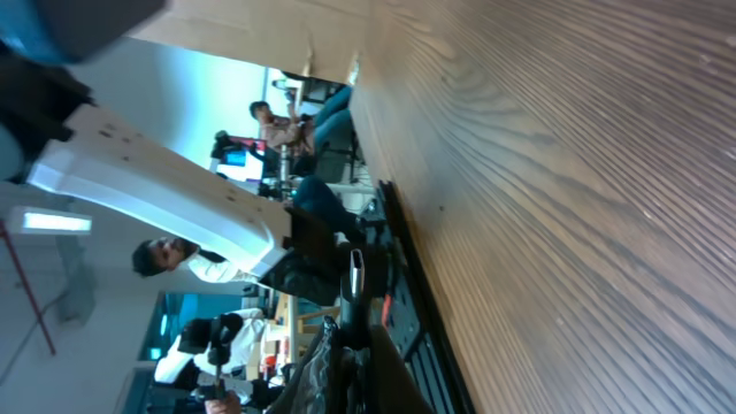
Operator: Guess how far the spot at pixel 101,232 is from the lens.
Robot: Around 3.520 metres
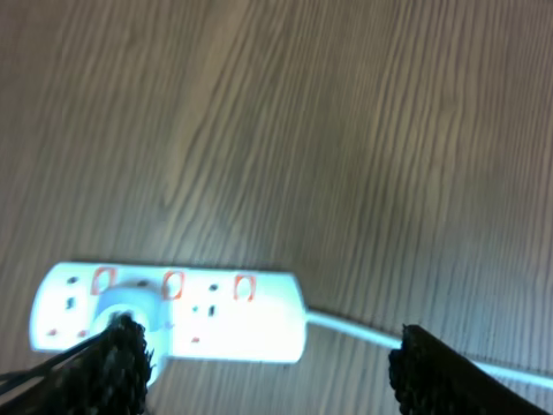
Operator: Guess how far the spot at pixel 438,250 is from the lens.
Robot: Around 0.326 metres
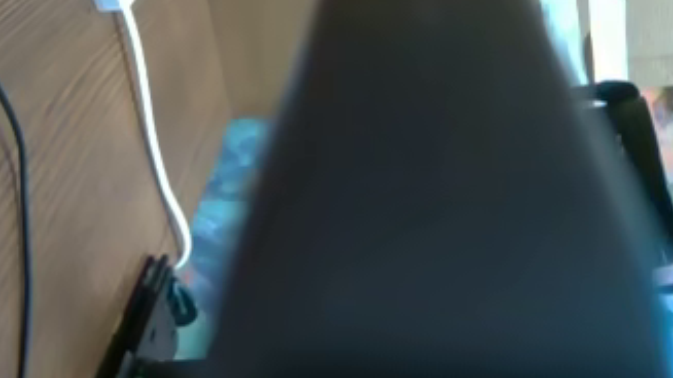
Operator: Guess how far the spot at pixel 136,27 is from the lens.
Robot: Around 0.664 metres
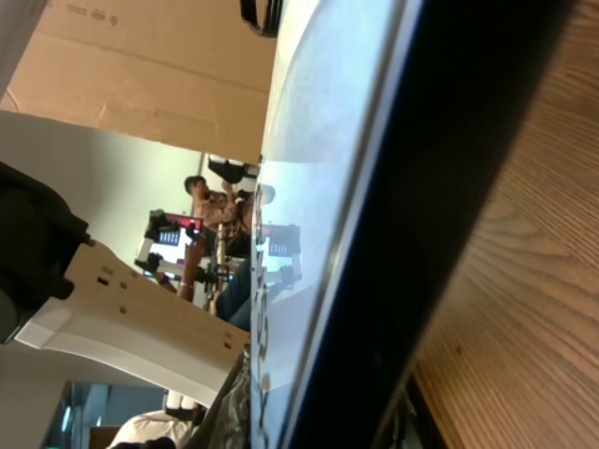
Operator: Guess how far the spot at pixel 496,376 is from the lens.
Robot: Around 0.317 metres
